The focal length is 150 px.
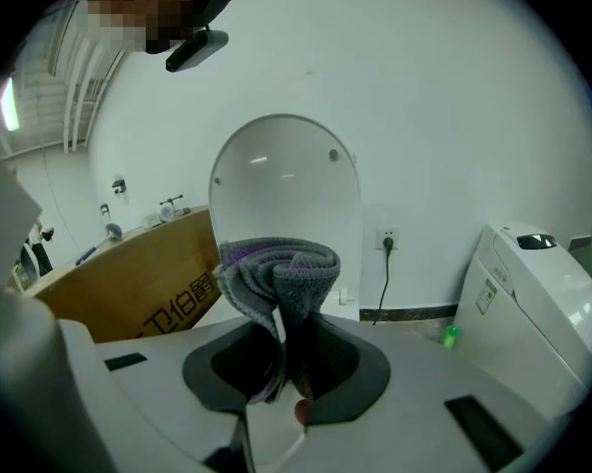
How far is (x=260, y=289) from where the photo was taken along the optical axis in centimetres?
8.7

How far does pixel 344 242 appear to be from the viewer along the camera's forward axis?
11.16 inches

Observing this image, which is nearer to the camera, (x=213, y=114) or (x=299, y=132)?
(x=299, y=132)

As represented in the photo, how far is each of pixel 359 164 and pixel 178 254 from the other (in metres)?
0.61

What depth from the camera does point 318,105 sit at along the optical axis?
397mm

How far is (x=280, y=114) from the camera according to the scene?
10.02 inches

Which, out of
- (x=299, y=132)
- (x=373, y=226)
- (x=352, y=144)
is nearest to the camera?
(x=299, y=132)

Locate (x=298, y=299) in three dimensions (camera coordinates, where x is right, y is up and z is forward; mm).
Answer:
(2, -39, 88)

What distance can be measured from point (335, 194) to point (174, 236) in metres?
0.42

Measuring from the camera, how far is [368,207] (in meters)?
0.48

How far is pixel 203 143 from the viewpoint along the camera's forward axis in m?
0.54

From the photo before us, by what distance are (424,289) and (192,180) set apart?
45.95 inches

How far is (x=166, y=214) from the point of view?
1.604ft

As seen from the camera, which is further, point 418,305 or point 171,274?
point 418,305

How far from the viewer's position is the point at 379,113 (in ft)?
1.18

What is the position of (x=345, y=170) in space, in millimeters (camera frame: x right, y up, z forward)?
(89, 118, 250)

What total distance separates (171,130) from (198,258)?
726 mm

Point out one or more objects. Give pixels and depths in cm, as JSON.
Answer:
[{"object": "socket", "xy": [388, 233], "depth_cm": 48.5}]
